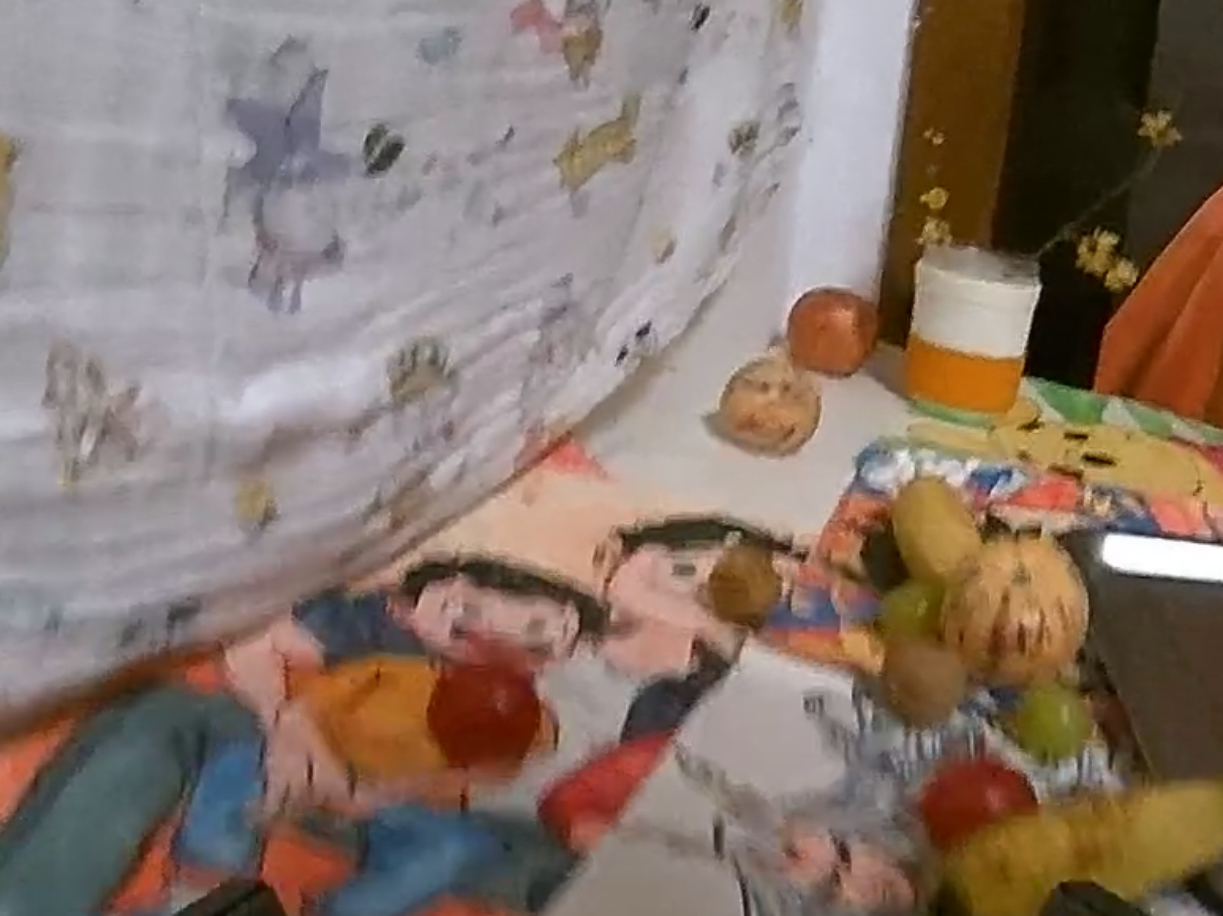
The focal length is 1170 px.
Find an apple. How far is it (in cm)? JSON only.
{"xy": [831, 327], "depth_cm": 78.2}
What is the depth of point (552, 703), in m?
0.360
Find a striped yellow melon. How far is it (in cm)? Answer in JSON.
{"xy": [1012, 599], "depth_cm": 38.0}
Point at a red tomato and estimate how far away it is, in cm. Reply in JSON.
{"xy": [484, 709], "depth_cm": 32.1}
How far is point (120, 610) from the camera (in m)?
0.278
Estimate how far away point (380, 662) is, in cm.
36.4
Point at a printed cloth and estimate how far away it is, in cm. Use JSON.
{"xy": [95, 67], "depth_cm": 21.8}
